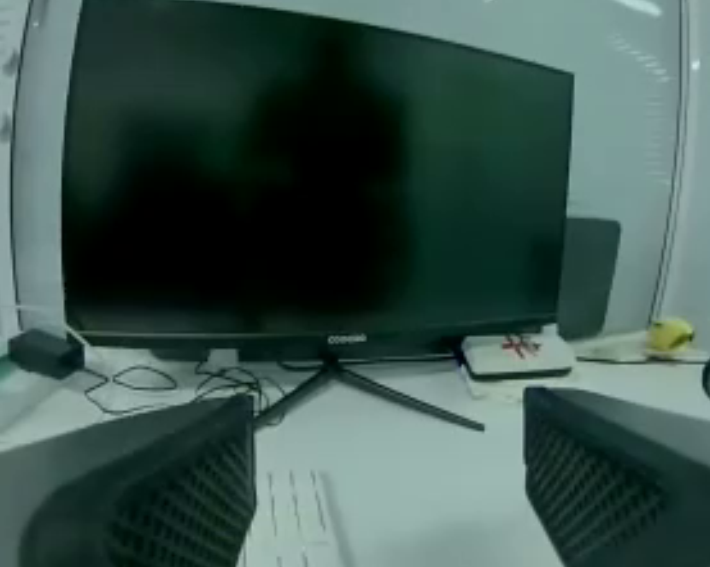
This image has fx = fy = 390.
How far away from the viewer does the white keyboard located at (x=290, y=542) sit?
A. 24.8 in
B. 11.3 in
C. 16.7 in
B
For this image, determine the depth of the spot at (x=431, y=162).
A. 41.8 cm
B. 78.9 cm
A
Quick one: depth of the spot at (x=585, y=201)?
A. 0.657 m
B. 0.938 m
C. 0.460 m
A
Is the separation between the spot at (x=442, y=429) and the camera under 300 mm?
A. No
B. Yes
A
